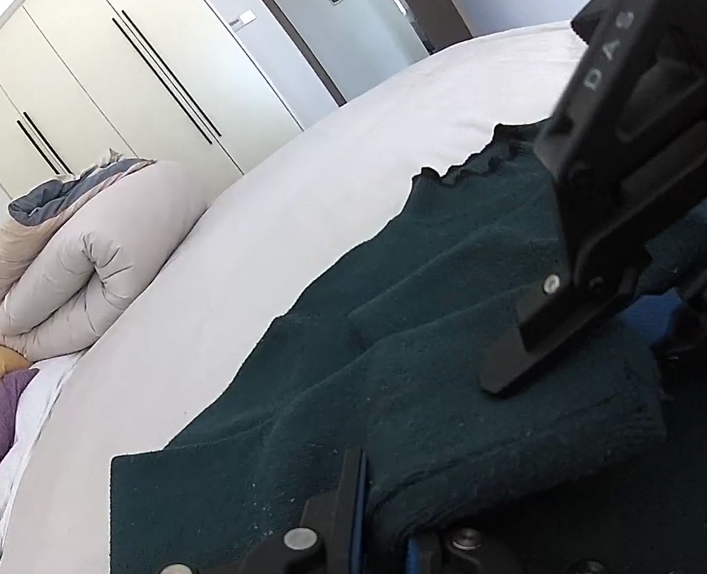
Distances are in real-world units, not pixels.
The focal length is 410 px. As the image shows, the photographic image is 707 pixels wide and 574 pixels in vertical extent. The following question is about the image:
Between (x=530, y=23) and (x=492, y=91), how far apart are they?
1616 mm

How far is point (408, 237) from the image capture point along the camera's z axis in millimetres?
258

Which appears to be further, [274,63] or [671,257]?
[274,63]

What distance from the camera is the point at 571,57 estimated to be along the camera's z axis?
41.8 cm

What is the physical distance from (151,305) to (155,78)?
2.040 metres

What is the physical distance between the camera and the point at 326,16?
2.935m

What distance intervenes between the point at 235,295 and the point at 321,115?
7.637 ft

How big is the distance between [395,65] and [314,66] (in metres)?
1.224

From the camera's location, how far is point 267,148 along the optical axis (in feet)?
7.648

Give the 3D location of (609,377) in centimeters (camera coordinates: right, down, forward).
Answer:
(6.3, 2.0, 8.4)

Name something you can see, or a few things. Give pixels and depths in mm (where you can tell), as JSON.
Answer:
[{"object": "white bed", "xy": [257, 239]}, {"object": "dark green knit sweater", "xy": [444, 266], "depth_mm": 188}, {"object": "rolled beige duvet", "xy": [91, 266], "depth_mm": 844}]

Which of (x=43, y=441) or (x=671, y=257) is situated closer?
(x=671, y=257)

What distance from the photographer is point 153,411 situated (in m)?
0.308

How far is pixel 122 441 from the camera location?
1.005ft

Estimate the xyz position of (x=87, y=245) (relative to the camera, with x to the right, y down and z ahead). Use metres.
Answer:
(-0.613, -0.120, 0.804)

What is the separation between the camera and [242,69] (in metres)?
2.115

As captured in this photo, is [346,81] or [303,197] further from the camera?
[346,81]

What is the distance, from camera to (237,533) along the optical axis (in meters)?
0.129
